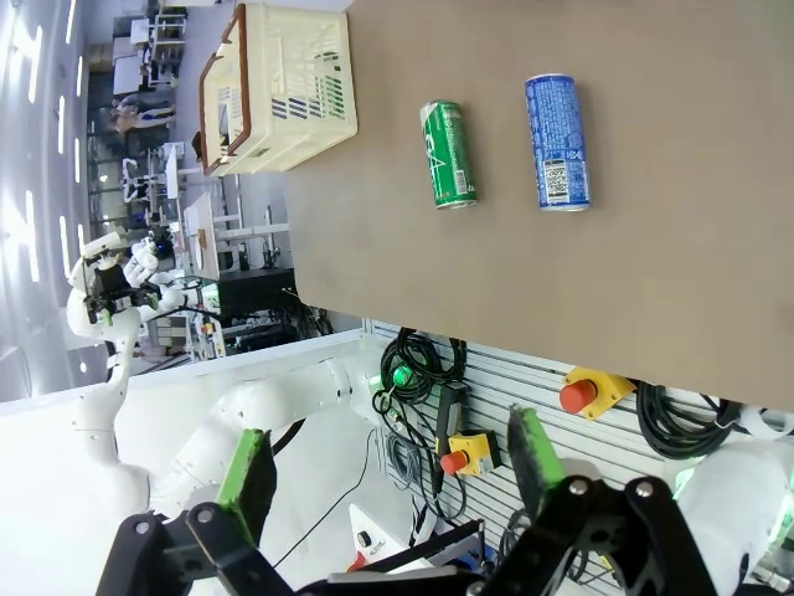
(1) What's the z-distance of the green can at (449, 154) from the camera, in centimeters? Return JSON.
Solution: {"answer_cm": 52.1}
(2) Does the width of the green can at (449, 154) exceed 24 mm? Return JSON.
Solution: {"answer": true}
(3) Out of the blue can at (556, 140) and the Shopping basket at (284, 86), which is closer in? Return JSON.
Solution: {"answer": "blue can"}
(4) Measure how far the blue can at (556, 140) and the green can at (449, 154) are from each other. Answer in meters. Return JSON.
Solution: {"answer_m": 0.161}
